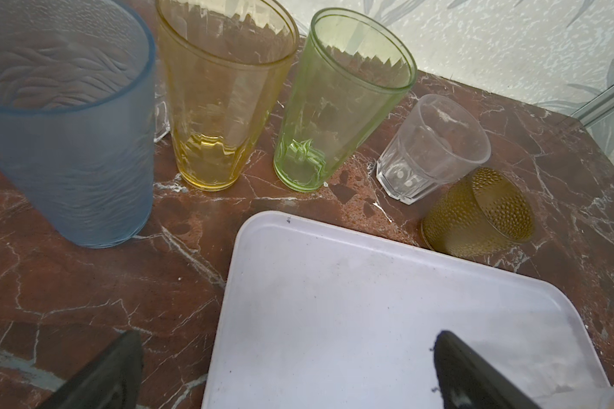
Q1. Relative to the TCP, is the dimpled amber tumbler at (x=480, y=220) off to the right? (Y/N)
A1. Y

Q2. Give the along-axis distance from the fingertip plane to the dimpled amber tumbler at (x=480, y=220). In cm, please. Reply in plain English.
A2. Moving straight along its axis, the tool tip reaches the level of the dimpled amber tumbler at (x=480, y=220) after 14.9 centimetres.

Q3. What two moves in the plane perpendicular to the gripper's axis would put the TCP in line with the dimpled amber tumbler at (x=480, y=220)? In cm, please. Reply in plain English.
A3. In the end effector's frame, pointing the fingers straight at the dimpled amber tumbler at (x=480, y=220) calls for a shift of 16.5 centimetres right and 5.3 centimetres down.

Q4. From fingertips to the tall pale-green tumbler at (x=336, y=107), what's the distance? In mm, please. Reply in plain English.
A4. The tall pale-green tumbler at (x=336, y=107) is located 149 millimetres from the end effector's fingertips.

